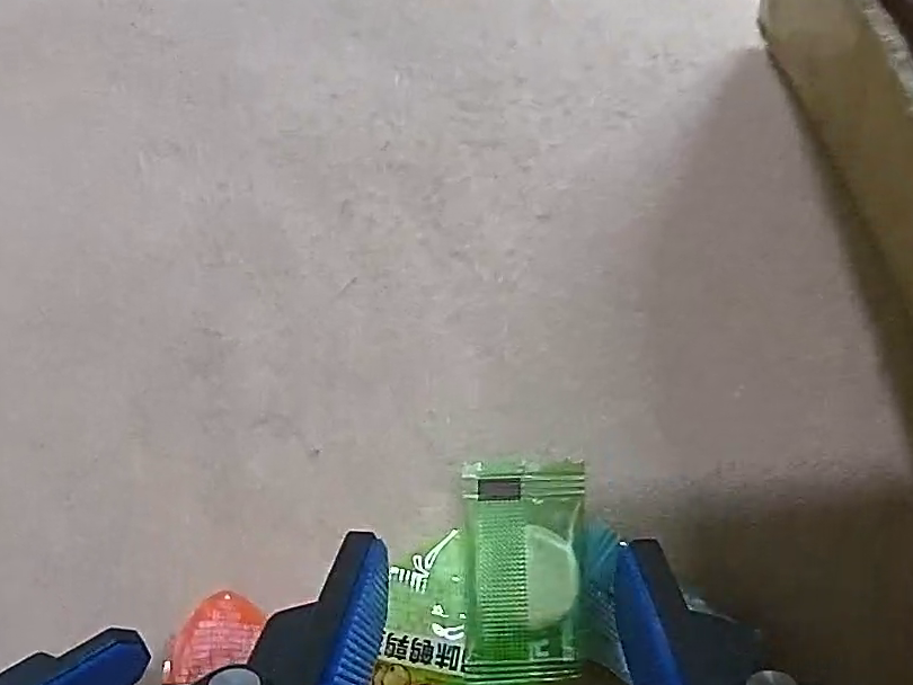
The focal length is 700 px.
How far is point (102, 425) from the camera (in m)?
0.163
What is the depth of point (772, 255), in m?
0.126
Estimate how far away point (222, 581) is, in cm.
15.0
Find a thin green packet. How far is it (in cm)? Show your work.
Pixel: (523, 509)
Endpoints: (469, 572), (581, 572)
Size in pixels = 581 - 469 = 112 px
Actual size ≈ 2.1 cm
Distance from the camera = focal length × actual size / size in pixels = 700 × 2.1 / 112 = 13.1 cm
